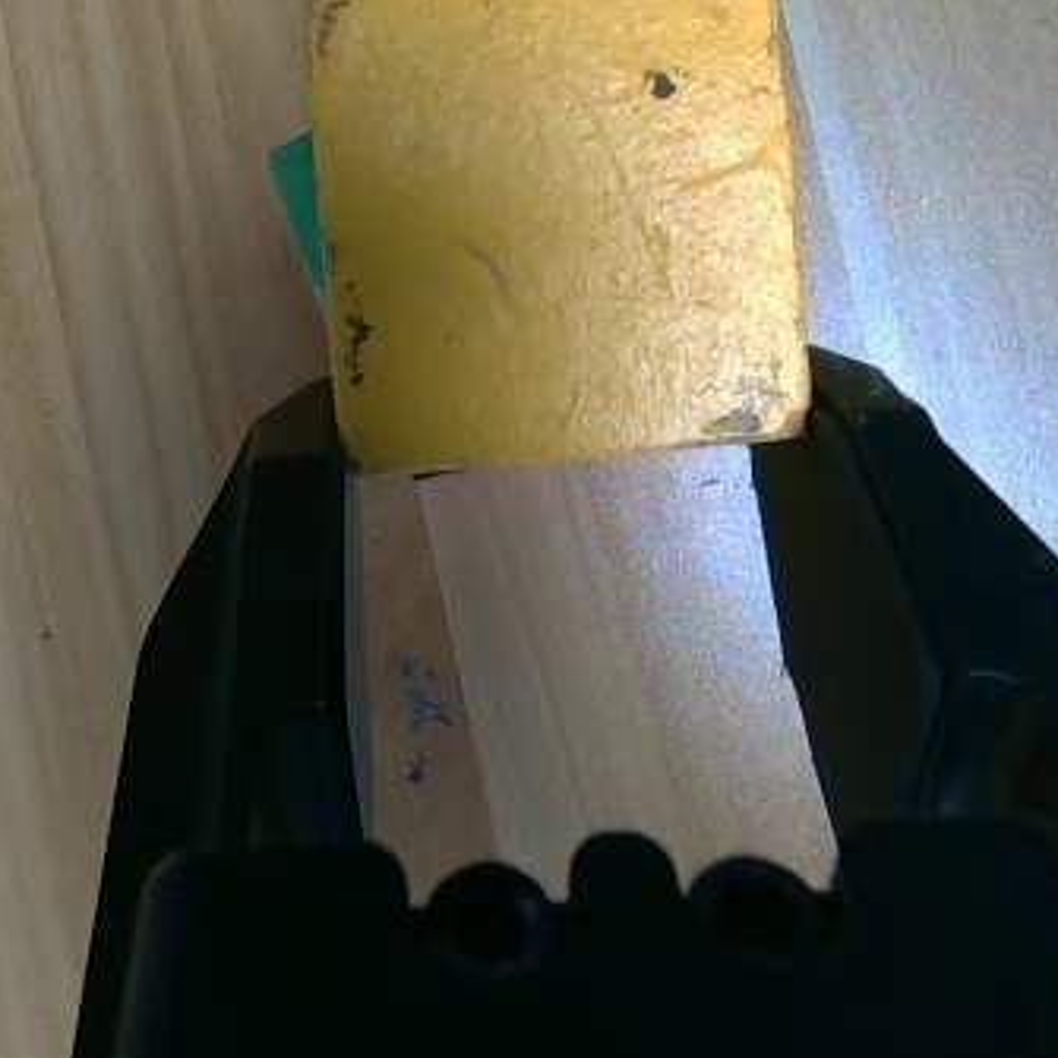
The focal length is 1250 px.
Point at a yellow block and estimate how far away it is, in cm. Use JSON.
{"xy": [554, 140], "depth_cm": 9.8}
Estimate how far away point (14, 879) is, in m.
0.226
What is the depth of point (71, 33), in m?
0.233
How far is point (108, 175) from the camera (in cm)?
23.1
